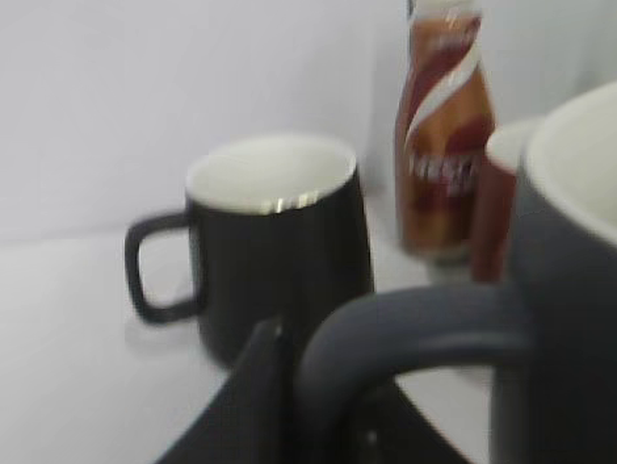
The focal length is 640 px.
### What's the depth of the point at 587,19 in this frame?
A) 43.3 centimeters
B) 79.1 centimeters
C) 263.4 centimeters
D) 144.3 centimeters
A)

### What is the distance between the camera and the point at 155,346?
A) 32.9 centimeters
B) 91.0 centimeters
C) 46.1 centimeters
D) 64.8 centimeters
A)

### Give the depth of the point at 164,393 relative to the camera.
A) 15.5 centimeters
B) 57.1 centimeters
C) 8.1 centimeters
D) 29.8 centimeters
D)

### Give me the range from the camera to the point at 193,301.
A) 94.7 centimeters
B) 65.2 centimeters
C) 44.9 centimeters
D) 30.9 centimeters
D)

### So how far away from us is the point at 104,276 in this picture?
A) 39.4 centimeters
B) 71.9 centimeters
A)

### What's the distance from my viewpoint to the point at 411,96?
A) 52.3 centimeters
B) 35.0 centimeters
B)

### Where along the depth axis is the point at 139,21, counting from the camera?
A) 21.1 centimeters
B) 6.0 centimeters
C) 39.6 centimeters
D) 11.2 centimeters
C)

